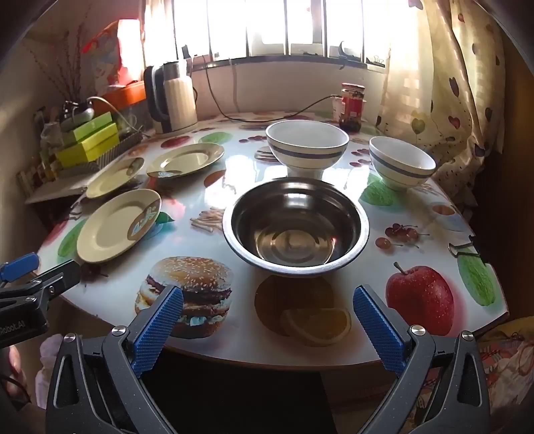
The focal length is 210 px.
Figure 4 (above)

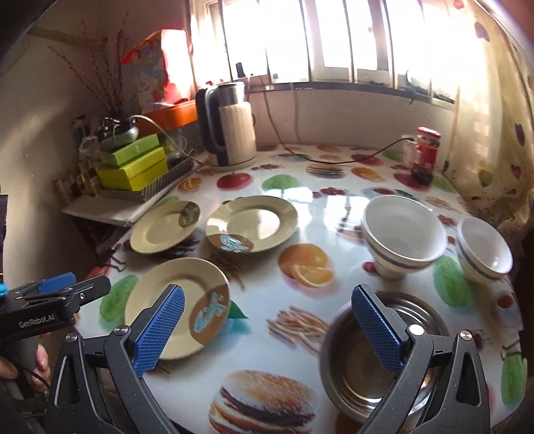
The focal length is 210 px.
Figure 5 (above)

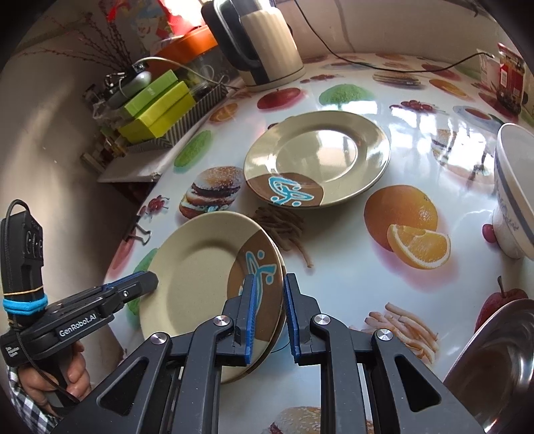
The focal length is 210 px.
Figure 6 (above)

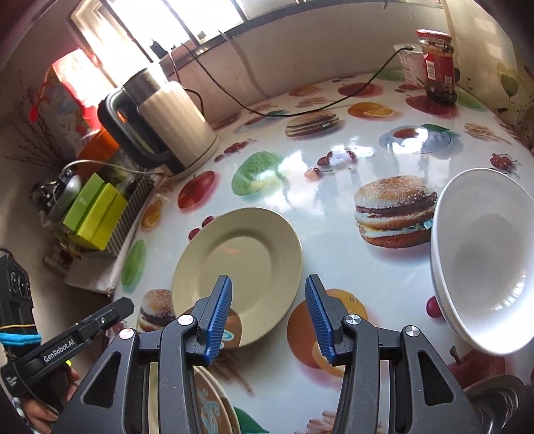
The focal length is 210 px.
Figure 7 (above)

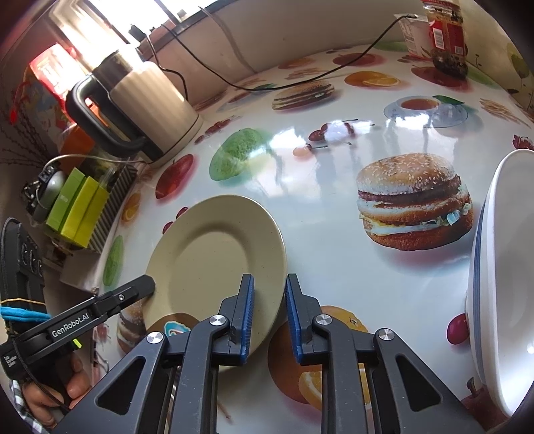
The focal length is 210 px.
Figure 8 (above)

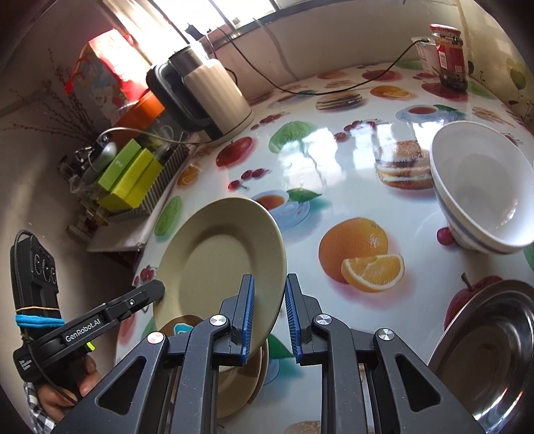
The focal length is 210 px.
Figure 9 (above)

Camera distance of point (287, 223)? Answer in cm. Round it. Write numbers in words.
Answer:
Twenty-two centimetres
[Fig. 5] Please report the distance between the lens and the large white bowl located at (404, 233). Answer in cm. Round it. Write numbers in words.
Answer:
Twenty-two centimetres
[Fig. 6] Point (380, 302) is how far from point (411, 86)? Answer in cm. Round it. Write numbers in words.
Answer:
Thirty-four centimetres
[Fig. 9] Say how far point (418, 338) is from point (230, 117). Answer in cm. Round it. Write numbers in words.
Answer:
Forty-seven centimetres
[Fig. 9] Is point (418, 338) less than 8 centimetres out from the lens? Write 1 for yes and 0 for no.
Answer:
0
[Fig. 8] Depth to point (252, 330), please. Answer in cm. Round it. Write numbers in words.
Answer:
Eleven centimetres
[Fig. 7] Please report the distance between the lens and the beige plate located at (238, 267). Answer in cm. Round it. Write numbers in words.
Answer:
Twenty centimetres
